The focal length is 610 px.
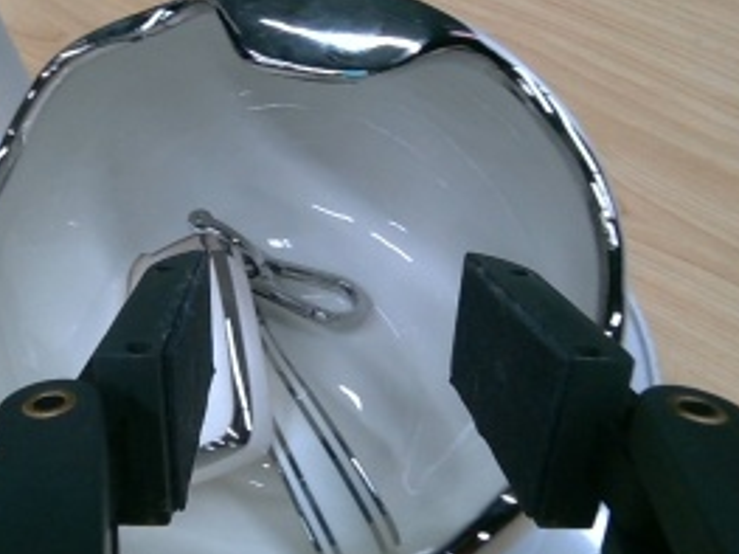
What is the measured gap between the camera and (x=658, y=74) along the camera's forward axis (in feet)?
0.911

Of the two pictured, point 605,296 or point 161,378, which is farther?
point 605,296

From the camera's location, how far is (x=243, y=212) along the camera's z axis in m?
0.168

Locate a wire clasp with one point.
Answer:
(268, 265)

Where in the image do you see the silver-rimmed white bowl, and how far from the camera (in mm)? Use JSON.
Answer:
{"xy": [113, 156], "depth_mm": 146}

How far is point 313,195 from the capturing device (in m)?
0.169

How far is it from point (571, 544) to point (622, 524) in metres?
0.104

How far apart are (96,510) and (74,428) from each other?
13 mm

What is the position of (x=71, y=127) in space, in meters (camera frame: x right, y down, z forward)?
(-0.069, -0.035, 0.133)

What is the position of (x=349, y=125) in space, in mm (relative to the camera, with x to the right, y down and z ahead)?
(-5, -37, 150)

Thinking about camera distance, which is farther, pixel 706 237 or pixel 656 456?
pixel 706 237

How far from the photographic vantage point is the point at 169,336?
0.247 ft

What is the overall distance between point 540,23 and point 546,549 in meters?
0.227

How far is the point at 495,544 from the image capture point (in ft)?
0.267

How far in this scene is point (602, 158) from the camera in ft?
0.827

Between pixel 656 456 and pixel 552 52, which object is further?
pixel 552 52

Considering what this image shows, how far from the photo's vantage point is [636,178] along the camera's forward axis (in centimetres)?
24.8

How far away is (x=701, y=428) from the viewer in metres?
0.069

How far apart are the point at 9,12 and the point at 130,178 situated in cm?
20.9
